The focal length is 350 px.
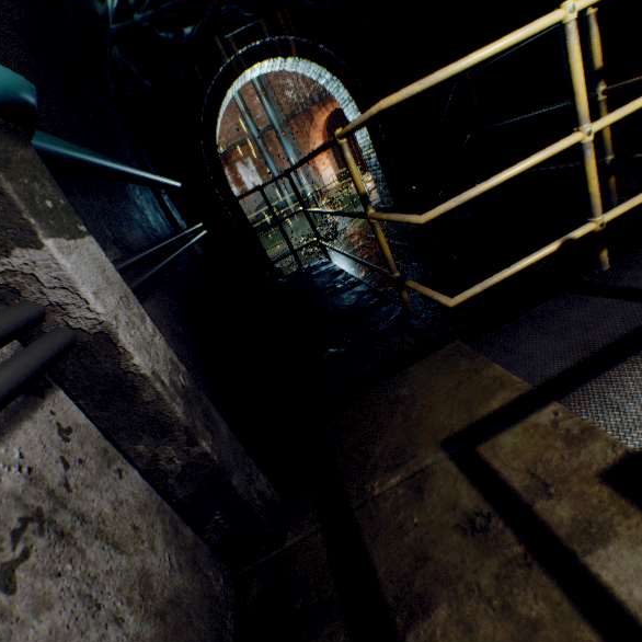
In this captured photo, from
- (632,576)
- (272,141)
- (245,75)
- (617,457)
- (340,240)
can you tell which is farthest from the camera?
(272,141)

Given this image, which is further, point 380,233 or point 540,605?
point 380,233

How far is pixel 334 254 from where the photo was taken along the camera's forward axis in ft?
30.2

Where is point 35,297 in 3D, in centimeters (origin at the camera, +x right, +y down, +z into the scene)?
(-72, -6, 90)

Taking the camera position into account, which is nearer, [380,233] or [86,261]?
[86,261]

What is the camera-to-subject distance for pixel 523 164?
1.63m

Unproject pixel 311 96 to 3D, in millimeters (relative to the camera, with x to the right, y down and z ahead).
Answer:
(-481, -12068, 19018)

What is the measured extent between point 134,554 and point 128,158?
3.05 metres

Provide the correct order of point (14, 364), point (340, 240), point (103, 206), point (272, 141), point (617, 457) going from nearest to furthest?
point (14, 364) < point (617, 457) < point (103, 206) < point (340, 240) < point (272, 141)

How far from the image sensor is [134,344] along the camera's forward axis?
102cm

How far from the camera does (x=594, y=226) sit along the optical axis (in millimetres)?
1816

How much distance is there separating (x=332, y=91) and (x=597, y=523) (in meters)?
8.99

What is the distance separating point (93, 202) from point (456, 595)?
2.26 metres

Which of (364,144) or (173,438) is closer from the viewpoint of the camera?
(173,438)

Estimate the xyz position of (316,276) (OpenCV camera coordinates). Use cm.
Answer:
(-6, -55, 439)

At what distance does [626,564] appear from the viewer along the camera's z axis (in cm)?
85

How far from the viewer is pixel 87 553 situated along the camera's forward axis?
31.5 inches

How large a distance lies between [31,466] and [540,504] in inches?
53.5

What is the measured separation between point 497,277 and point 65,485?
1.90m

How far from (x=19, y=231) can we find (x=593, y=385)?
1899mm

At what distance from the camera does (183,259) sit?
3179 millimetres

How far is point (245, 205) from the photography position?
21.4m

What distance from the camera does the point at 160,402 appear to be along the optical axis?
1057 millimetres
